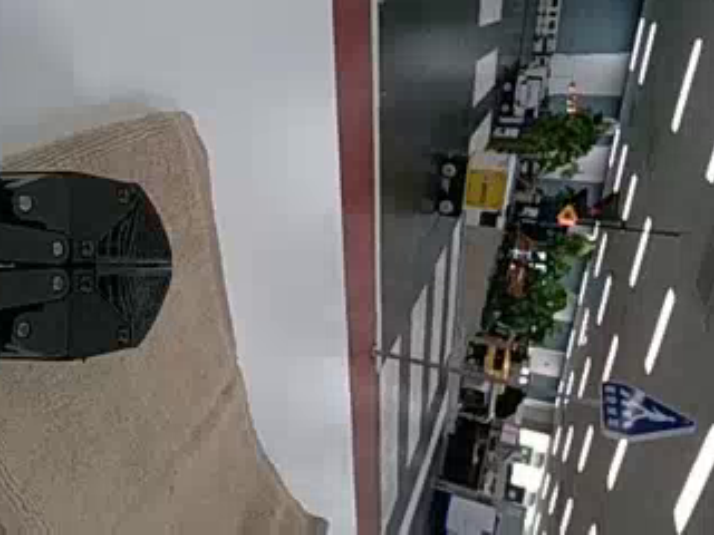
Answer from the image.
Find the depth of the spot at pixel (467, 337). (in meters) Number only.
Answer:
8.76
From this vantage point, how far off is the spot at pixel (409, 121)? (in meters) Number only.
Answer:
3.77
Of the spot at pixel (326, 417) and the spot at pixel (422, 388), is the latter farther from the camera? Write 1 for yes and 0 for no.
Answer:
1
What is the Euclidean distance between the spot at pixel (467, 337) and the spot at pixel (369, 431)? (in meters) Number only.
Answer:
5.14
